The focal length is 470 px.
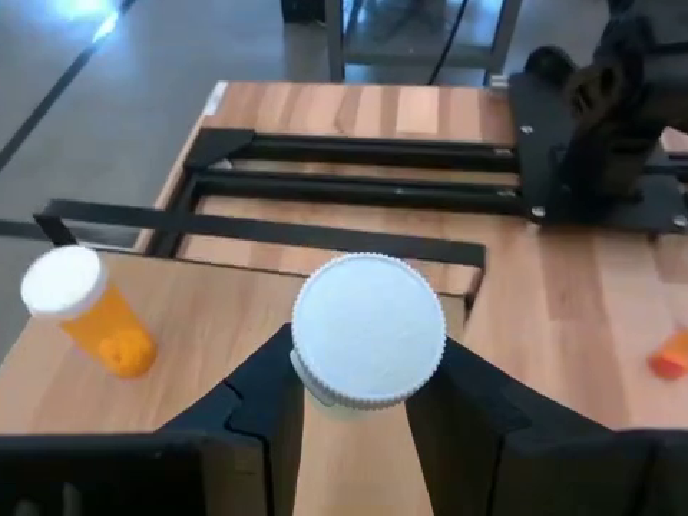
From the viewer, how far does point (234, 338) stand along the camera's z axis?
0.638 feet

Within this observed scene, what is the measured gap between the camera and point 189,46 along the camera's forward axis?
7.184ft

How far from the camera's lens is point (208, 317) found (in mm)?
201

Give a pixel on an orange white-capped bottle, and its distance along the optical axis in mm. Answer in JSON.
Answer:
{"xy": [91, 311], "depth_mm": 146}

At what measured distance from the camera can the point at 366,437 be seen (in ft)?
0.56

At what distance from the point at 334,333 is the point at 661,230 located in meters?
0.40

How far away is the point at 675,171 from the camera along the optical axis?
16.30 inches

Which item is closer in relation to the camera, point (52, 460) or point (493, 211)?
point (52, 460)

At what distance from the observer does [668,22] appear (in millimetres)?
293

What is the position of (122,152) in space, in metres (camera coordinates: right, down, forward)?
(-0.868, -0.412, 1.750)

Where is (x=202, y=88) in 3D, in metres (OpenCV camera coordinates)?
(-0.618, -0.740, 1.979)

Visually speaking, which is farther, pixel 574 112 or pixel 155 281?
pixel 574 112

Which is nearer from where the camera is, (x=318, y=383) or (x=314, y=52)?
(x=318, y=383)

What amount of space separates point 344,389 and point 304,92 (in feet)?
1.68

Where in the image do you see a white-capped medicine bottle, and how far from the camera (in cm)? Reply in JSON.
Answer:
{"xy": [369, 333], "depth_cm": 7.8}

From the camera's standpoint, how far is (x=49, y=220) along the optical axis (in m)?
0.20

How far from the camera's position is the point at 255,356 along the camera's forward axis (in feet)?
0.28

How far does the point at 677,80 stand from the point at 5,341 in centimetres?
158.5

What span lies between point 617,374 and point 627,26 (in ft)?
0.75
